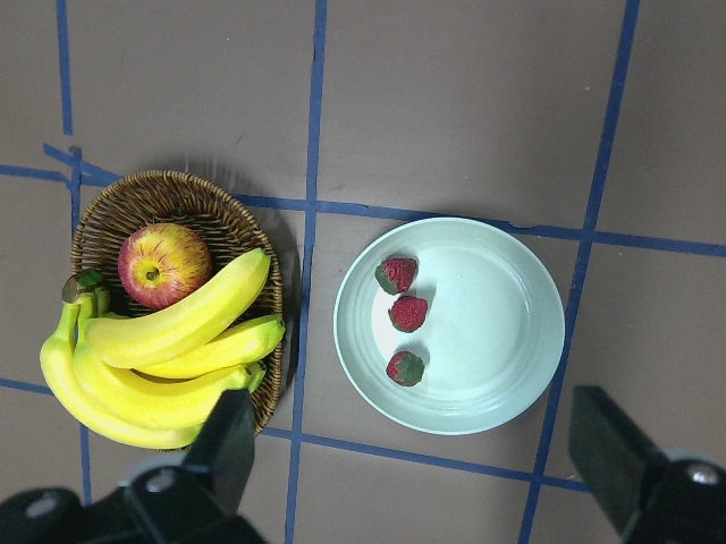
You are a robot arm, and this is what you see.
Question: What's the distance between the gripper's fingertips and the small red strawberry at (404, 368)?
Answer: The fingertips are 30.6 cm from the small red strawberry at (404, 368).

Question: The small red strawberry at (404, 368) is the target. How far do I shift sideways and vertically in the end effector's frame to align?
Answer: The sideways and vertical offset from the gripper's axis to the small red strawberry at (404, 368) is 1.0 cm right and 10.8 cm down.

